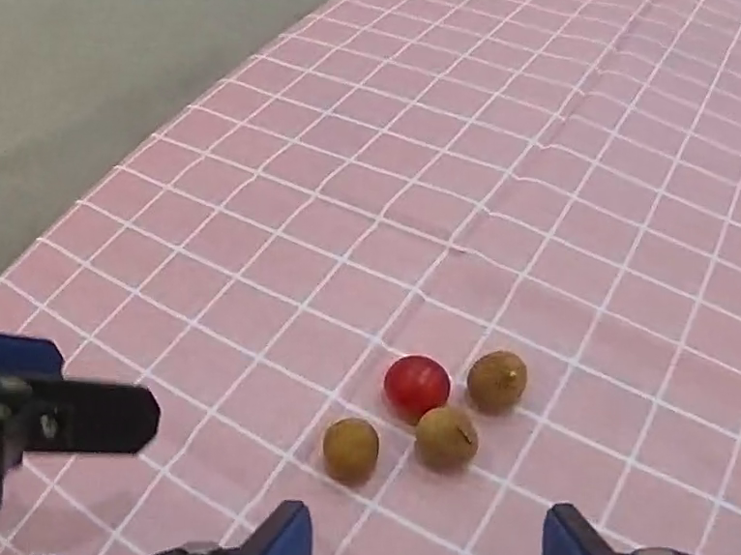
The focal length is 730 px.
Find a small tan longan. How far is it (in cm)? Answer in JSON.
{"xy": [352, 444], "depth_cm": 31.2}
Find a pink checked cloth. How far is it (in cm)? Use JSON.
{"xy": [647, 151], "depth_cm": 46.5}
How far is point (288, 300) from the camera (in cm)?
38.7
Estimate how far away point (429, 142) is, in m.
0.468
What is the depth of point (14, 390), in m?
0.136
